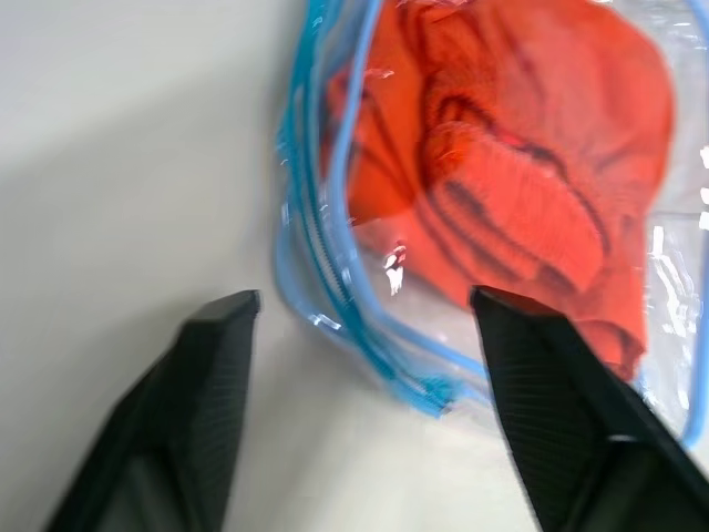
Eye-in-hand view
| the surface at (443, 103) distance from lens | 5.4 in |
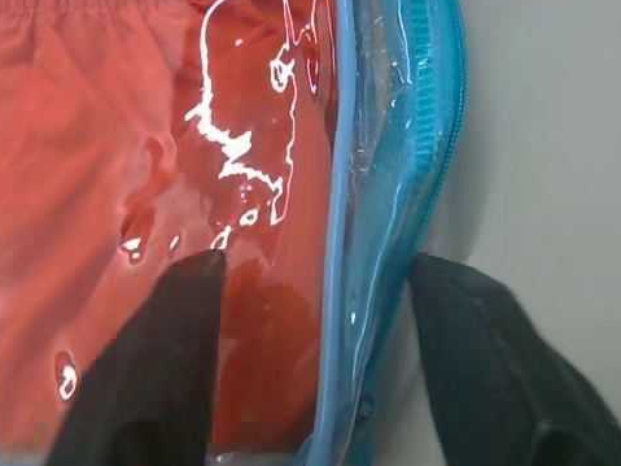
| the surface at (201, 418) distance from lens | 2.8 in |
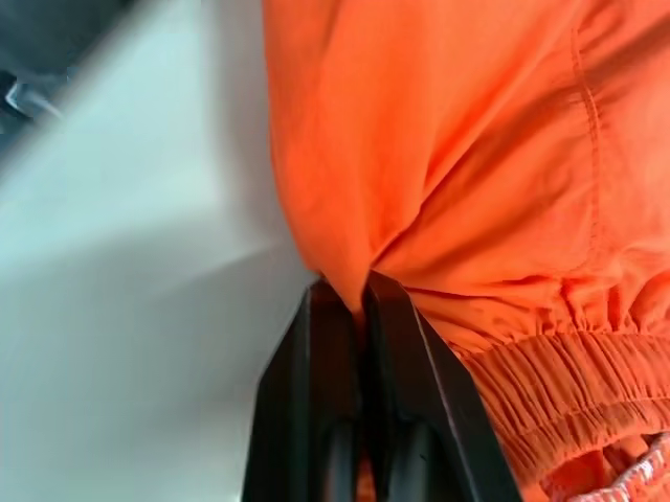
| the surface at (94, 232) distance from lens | 3.3 in |
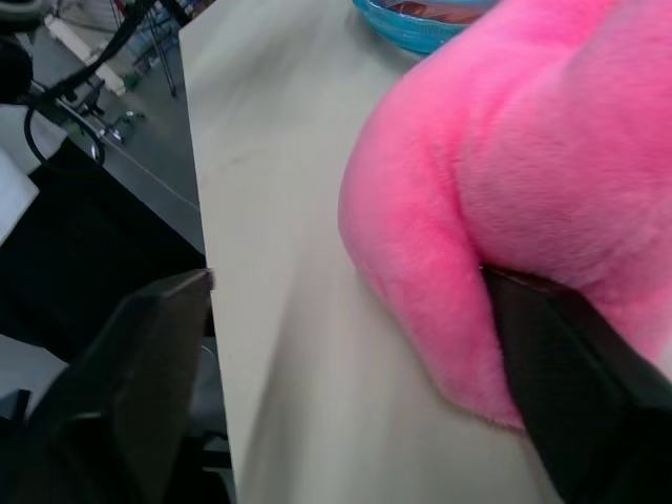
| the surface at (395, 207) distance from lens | 3.4 in |
